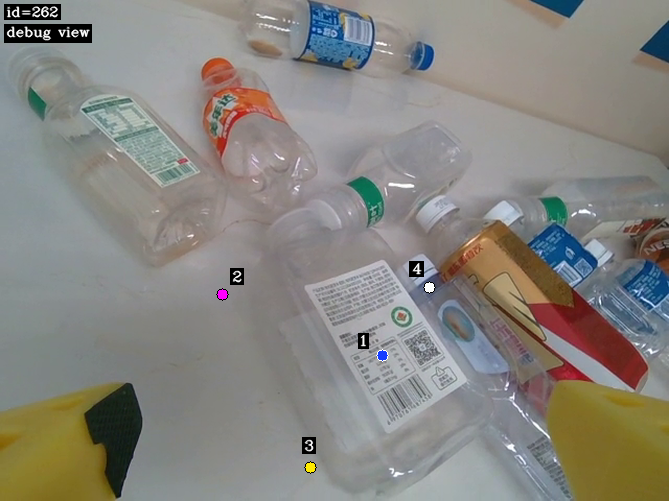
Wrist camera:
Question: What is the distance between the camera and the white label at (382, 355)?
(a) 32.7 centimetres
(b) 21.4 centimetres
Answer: (b) 21.4 centimetres

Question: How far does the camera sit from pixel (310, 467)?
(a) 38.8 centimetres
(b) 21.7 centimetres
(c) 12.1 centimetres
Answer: (b) 21.7 centimetres

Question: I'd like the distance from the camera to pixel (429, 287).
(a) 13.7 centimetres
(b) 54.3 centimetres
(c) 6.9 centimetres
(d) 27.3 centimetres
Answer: (d) 27.3 centimetres

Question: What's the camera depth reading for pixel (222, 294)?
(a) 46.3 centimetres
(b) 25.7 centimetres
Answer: (b) 25.7 centimetres

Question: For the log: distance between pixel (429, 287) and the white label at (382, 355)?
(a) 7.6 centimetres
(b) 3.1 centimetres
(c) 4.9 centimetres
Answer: (a) 7.6 centimetres

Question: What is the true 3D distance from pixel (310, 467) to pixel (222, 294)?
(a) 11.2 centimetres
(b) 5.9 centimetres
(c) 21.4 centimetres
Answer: (a) 11.2 centimetres

